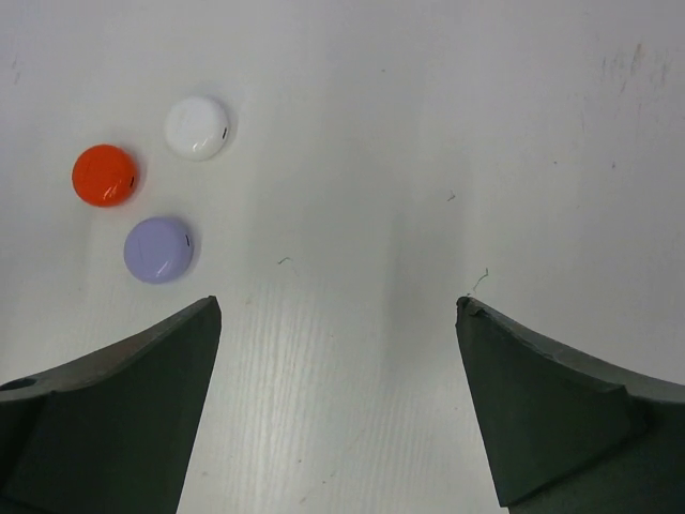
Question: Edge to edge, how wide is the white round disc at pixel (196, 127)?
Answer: 48 mm

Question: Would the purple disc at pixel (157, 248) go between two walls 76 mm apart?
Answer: yes

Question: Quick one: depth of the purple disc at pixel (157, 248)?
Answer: 307 mm

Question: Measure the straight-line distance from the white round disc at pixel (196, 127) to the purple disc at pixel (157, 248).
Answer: 93 mm

